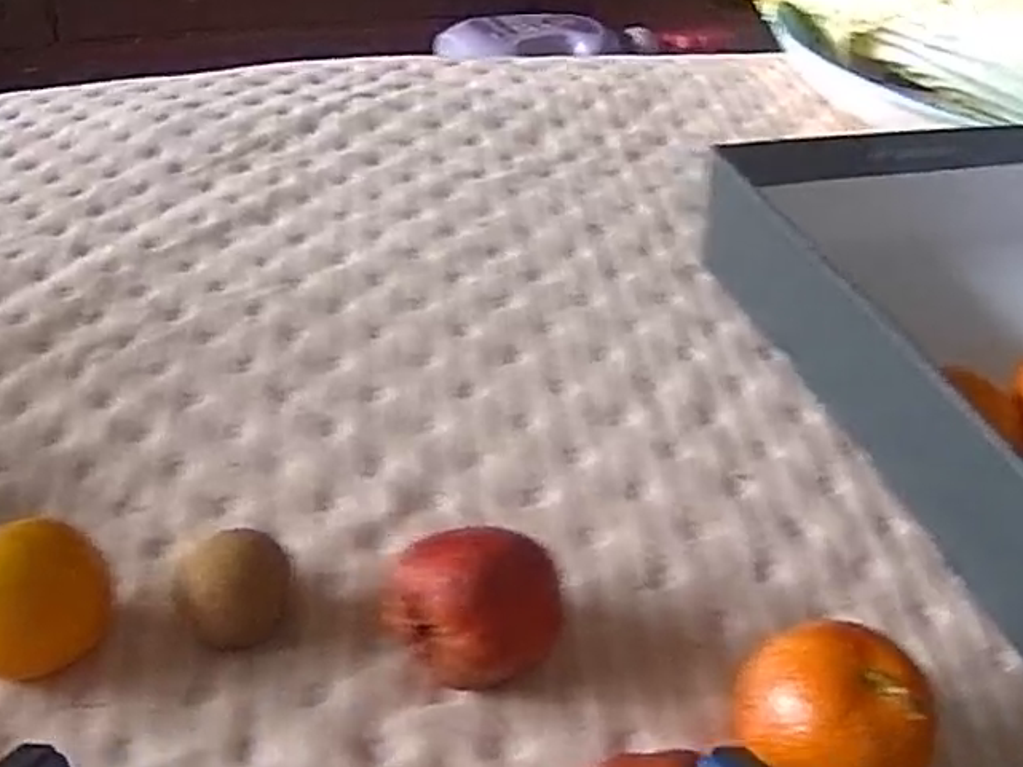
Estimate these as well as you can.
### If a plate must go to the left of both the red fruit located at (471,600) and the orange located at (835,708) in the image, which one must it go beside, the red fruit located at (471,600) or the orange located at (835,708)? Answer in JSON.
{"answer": "the red fruit"}

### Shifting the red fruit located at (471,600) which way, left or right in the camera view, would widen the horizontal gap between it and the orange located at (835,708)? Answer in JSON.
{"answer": "left"}

